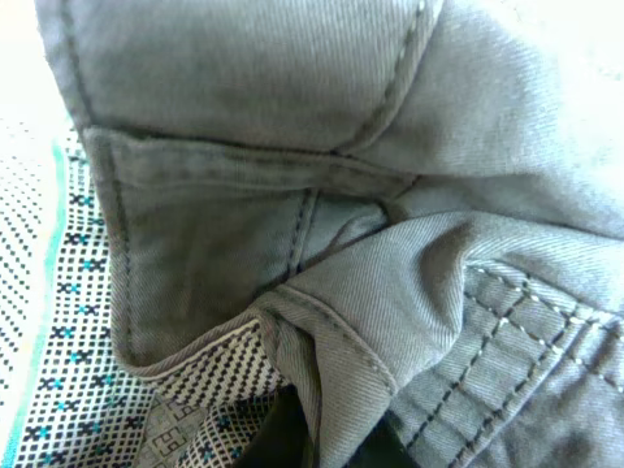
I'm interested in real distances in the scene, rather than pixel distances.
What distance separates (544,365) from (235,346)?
6.2 centimetres

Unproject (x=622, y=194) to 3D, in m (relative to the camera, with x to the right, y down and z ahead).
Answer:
(0.063, -0.008, 0.082)

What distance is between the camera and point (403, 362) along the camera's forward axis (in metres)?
0.076

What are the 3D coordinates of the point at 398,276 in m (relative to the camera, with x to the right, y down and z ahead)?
(0.017, 0.008, 0.082)

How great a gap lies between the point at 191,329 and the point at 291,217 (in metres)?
0.034

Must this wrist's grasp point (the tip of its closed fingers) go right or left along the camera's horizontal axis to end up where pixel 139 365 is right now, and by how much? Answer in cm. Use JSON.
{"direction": "left", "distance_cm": 4.1}

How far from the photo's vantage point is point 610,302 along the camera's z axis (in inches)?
3.20

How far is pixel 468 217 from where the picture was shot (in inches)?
3.42

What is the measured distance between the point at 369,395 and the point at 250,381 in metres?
0.028

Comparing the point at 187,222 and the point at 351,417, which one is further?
the point at 187,222

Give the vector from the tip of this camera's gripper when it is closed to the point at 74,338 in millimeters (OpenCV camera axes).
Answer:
(-57, -10, 3)

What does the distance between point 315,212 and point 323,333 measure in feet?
0.087

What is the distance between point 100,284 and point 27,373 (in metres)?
0.024

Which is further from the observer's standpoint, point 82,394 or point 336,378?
point 82,394

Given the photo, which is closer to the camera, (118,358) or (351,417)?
(351,417)

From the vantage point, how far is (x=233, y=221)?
9.3 centimetres

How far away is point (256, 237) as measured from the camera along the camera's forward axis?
0.306 feet

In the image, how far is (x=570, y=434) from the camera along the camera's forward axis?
0.081 metres

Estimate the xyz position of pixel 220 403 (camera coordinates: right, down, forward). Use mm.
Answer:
(-19, 36, 90)

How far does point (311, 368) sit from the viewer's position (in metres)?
0.078

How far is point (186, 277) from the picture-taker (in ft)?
0.314

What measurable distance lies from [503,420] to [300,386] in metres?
0.042

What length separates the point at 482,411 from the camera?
0.084m

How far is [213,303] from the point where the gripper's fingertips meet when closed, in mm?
31
